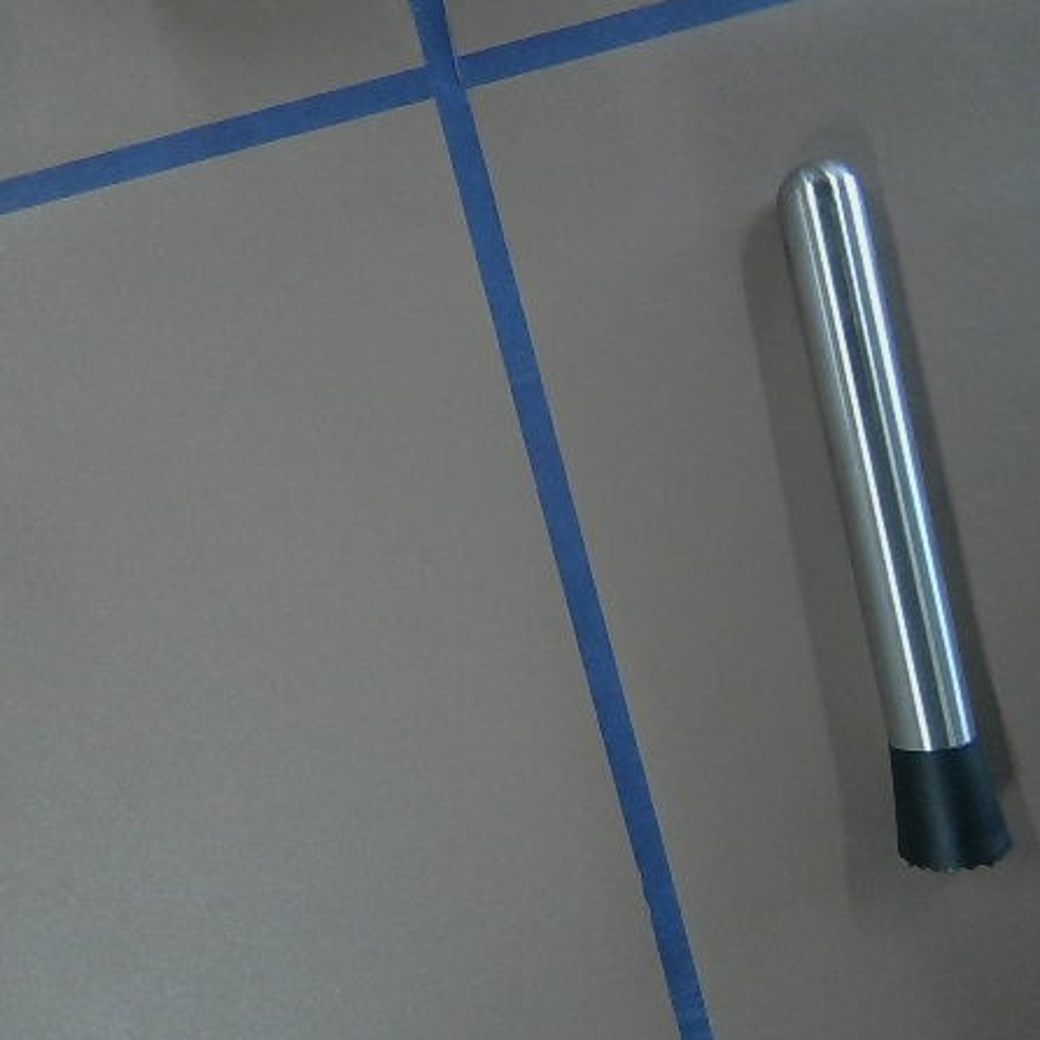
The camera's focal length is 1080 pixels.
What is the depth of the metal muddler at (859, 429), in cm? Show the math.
Physical size ~ 21.1 cm
Endpoints: (800, 169), (959, 867)
Size in pixels = sqrt((959 - 800)**2 + (867 - 169)**2) = 716 px
Depth = focal length * physical size / size in pixels = 1080 * 21.1 / 716 = 31.8 cm
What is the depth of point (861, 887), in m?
0.34
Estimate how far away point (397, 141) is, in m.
0.33
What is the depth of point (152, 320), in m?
0.33
